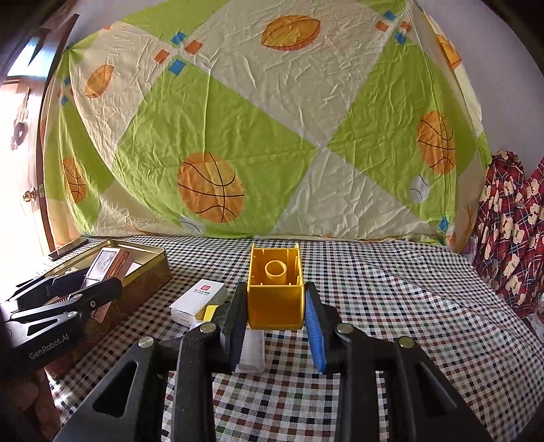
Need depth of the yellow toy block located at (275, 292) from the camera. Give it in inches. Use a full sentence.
Looking through the camera, the yellow toy block located at (275, 292) is about 4.3in away.
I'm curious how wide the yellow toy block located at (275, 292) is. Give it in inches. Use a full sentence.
The estimated width of the yellow toy block located at (275, 292) is 1.2in.
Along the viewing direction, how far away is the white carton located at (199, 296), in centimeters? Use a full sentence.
The distance from the camera to the white carton located at (199, 296) is 24.5cm.
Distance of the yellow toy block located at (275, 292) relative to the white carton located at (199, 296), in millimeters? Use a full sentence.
The segment joining the white carton located at (199, 296) and the yellow toy block located at (275, 292) has a length of 173mm.
